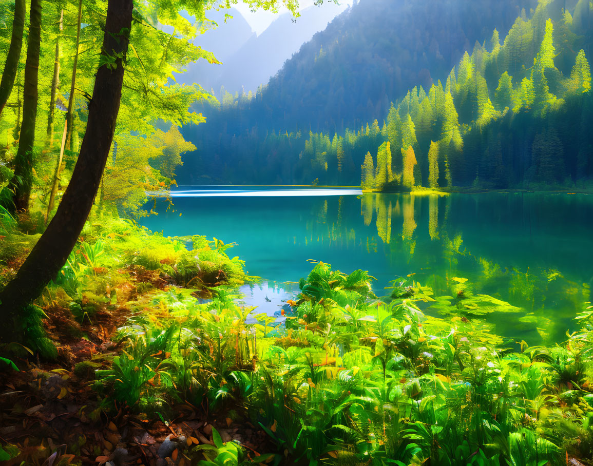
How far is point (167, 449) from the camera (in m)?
2.445
